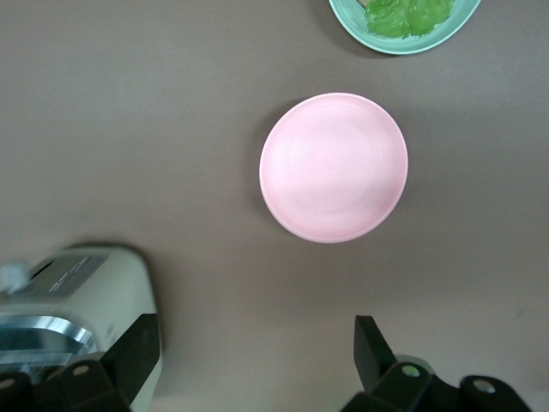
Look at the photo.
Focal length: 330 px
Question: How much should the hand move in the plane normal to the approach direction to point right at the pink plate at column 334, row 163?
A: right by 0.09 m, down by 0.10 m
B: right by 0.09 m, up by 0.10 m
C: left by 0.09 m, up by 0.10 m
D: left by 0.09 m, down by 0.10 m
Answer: B

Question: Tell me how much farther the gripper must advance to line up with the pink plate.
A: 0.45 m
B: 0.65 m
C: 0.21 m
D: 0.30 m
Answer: D

